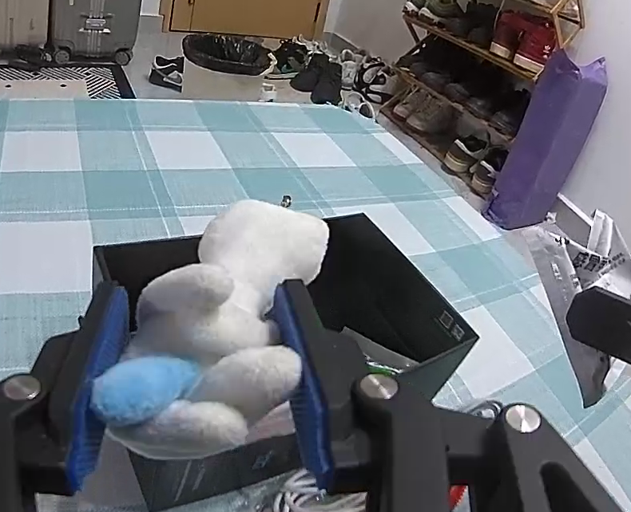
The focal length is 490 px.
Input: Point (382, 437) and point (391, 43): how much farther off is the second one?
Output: ~212.8cm
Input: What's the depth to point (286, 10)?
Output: ~240.1cm
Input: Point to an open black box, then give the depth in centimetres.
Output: (397, 316), 30.5cm
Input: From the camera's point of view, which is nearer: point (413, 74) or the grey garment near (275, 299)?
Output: No grey garment in view
